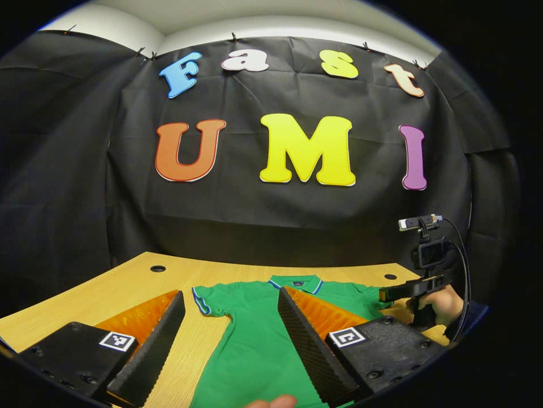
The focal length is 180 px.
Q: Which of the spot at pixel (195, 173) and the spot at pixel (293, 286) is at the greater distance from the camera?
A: I'd go with the spot at pixel (195, 173).
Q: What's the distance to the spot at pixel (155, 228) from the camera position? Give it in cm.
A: Approximately 62.3cm.
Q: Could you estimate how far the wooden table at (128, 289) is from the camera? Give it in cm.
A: 32.4cm.
